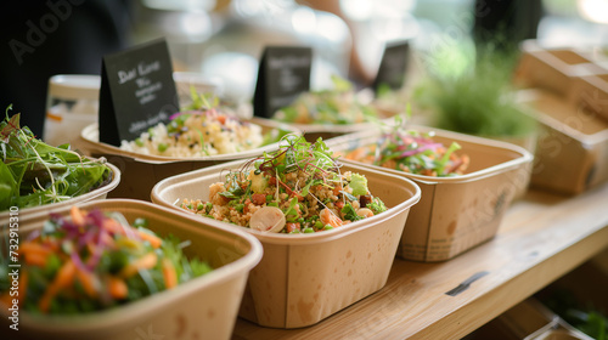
Of the rice dish and the rectangular cardboard bowl at [310, 256], the one farther from the camera is the rice dish.
